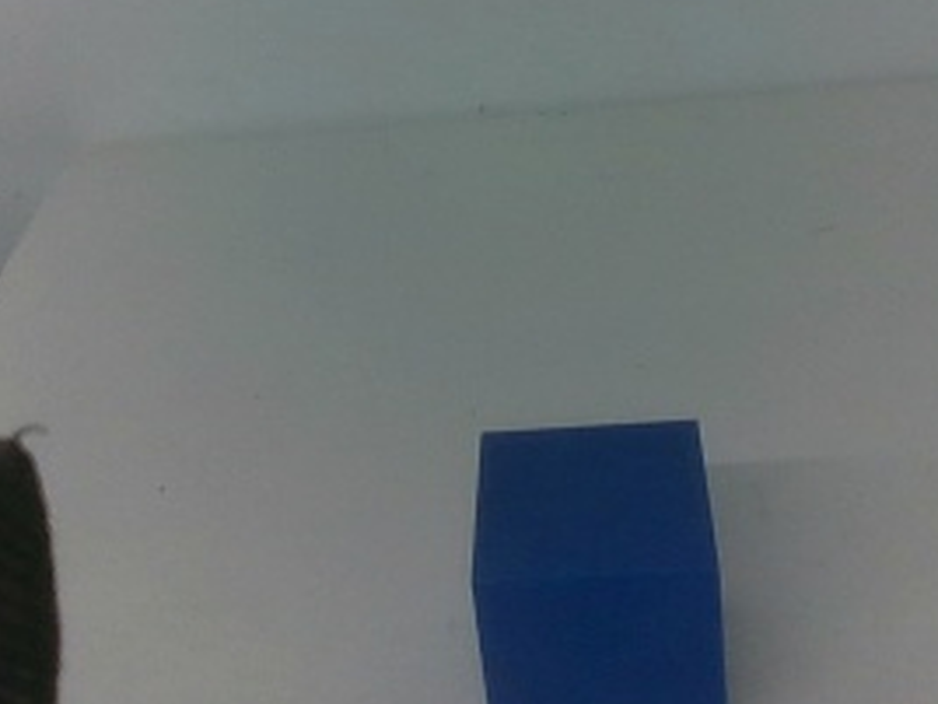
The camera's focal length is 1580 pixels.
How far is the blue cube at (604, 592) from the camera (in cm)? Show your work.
Real span ≈ 4.8 cm
Endpoints: (474, 600), (718, 586)
Span in pixels = sqrt((718 - 474)^2 + (600 - 586)^2) = 244 px
Distance from the camera = focal length * real span / span in pixels = 1580 * 4.8 / 244 = 31.1 cm
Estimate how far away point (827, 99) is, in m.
0.616
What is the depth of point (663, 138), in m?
0.600
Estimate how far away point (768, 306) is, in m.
0.490
